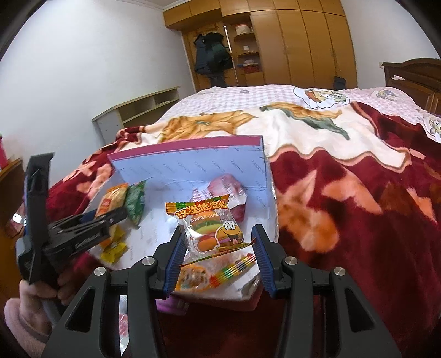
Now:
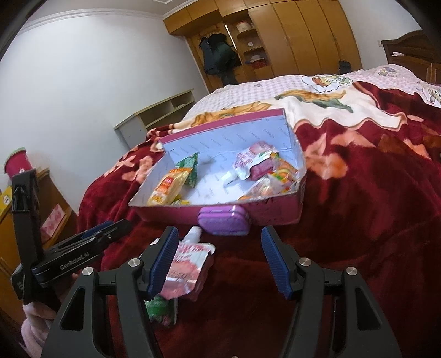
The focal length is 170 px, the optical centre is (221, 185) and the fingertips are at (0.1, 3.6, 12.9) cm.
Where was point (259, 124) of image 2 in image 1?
[225, 154]
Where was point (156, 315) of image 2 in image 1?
out of view
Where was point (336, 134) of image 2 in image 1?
[331, 180]
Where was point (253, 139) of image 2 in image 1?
[217, 170]
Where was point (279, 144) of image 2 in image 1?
[250, 181]
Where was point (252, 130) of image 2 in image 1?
[214, 160]
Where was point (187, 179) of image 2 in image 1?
[130, 214]
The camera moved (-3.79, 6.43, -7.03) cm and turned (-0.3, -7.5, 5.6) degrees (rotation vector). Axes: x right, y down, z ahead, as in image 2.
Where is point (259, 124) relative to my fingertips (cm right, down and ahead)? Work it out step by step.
Same point in image 1: (225, 154)
Lens distortion: too large to triangulate
Estimated depth ≈ 27.8 cm
Right of the camera ≈ 6.7 cm
Down from the camera ≈ -10.6 cm
From the fingertips = (right, down, depth) - fingertips = (6.7, -10.6, 27.8) - (0.1, 3.6, 12.9) = (6.6, -14.2, 14.9) cm
If I closed now, would that point be between the fingertips? no
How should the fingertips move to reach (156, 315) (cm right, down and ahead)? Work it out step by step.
Same point in image 1: out of view, so can't triangulate
Estimated depth ≈ 12.1 cm
Right of the camera ≈ -6.4 cm
Down from the camera ≈ 12.8 cm
From the fingertips = (right, down, depth) - fingertips = (-6.4, 12.8, 12.1) - (0.1, 3.6, 12.9) = (-6.5, 9.2, -0.8) cm
If I closed now, would that point be between the fingertips? no
